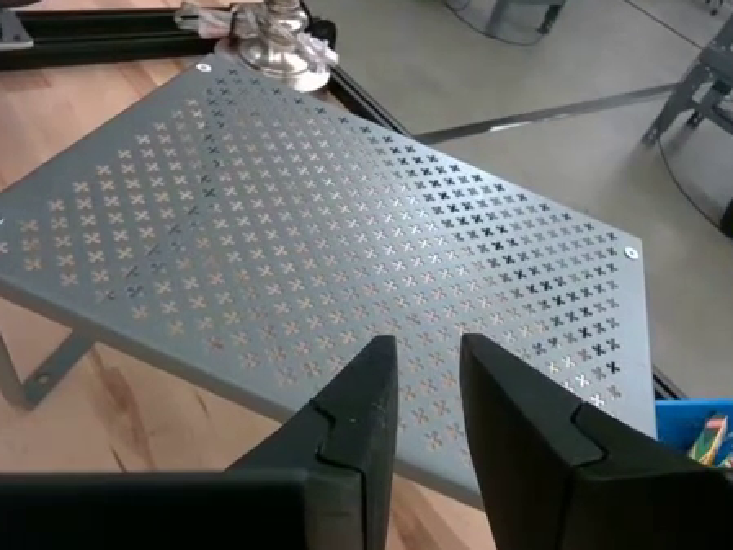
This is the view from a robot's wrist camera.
**Question:** Need the farther of the spot at pixel x=358, y=368 and the spot at pixel x=115, y=247 from the camera.
**Answer:** the spot at pixel x=115, y=247

**Question:** Need the closer of the spot at pixel x=475, y=545 and the spot at pixel x=591, y=46 to the camera.
**Answer:** the spot at pixel x=475, y=545

**Question:** What's the camera depth reading for the spot at pixel x=714, y=102?
**Answer:** 2.854 m

**Question:** Find the depth of the spot at pixel x=550, y=449.
**Answer:** 0.064 m

